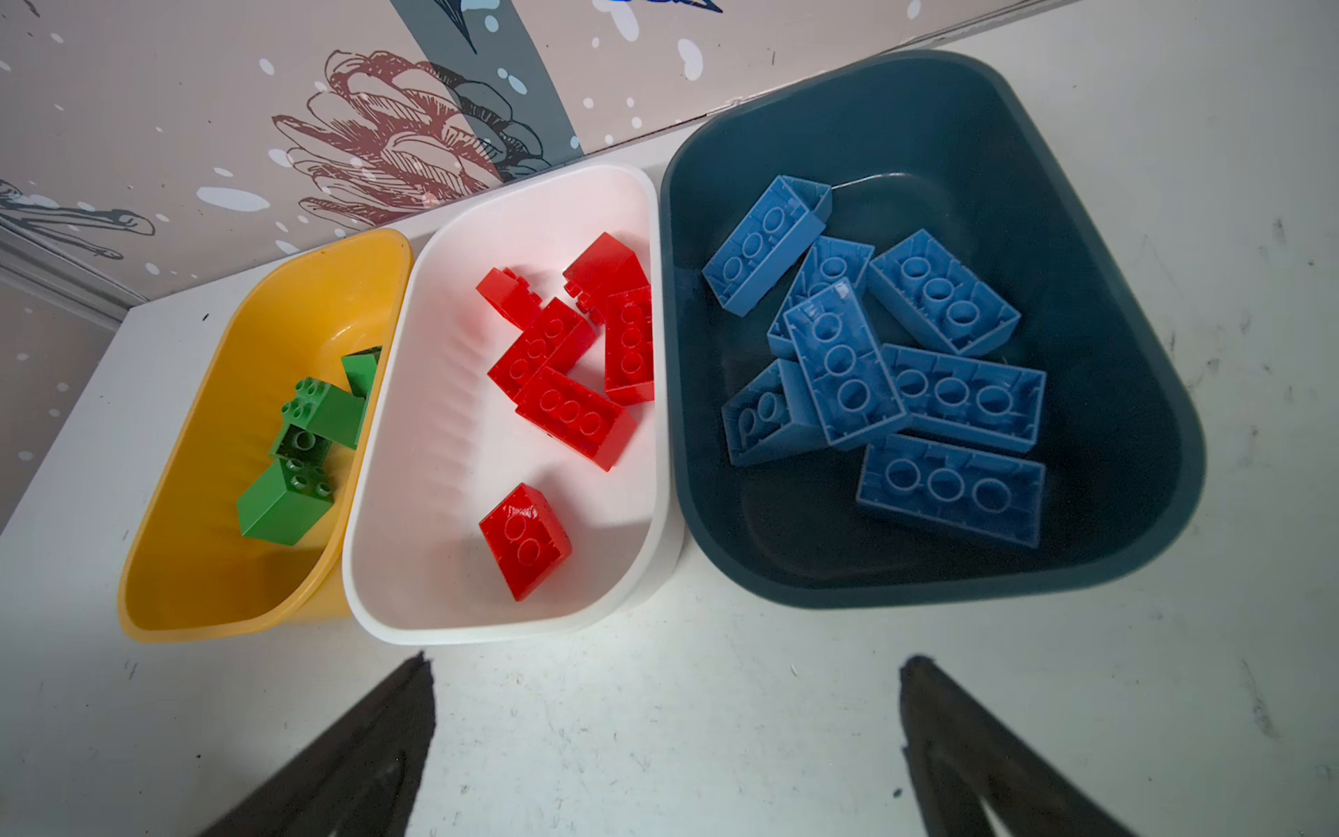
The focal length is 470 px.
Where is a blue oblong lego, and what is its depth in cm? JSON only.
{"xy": [783, 222], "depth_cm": 24.7}
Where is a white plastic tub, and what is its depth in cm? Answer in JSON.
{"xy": [453, 448], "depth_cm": 29.1}
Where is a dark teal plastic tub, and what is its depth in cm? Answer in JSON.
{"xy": [913, 129], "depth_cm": 25.6}
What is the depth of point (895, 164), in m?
0.274
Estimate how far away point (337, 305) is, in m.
0.376
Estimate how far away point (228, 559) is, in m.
0.309
